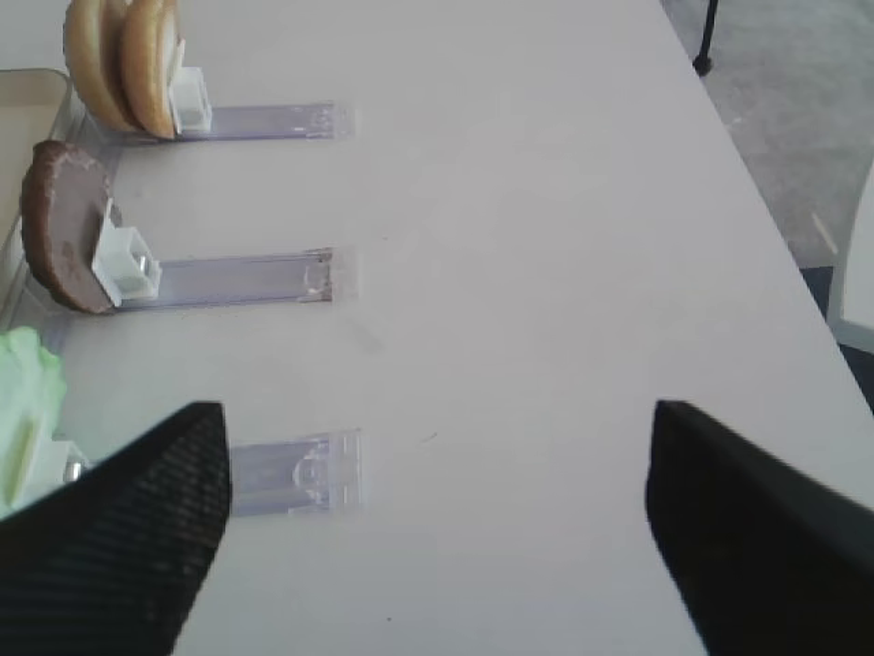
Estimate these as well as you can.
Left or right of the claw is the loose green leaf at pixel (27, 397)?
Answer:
The loose green leaf at pixel (27, 397)? left.
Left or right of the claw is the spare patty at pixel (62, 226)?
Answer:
The spare patty at pixel (62, 226)? left.
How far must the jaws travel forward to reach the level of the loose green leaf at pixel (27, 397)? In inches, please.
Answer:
I'd say 5.7 inches.
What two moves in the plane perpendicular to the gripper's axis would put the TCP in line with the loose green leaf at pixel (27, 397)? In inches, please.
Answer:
Move 6.7 inches left and 2.8 inches down.
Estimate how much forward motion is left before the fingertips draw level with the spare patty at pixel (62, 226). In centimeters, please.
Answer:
21.5 centimeters forward.
